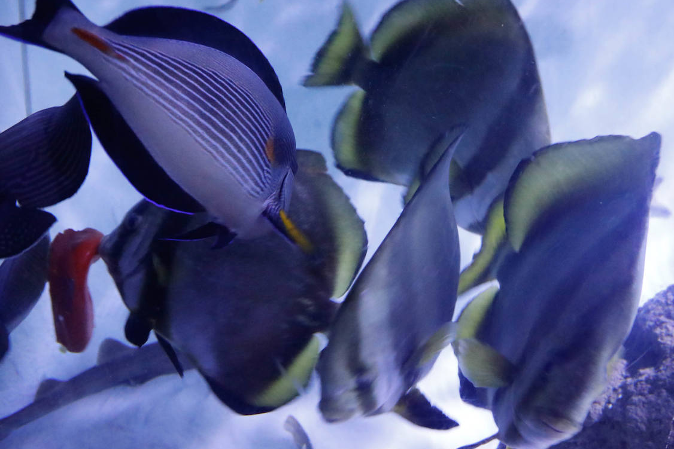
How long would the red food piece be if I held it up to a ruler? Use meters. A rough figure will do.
Approximately 0.11 m
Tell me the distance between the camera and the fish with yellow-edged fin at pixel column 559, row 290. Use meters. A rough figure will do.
Approximately 0.33 m
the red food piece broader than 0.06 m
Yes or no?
No
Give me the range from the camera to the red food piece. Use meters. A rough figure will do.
Approximately 0.44 m
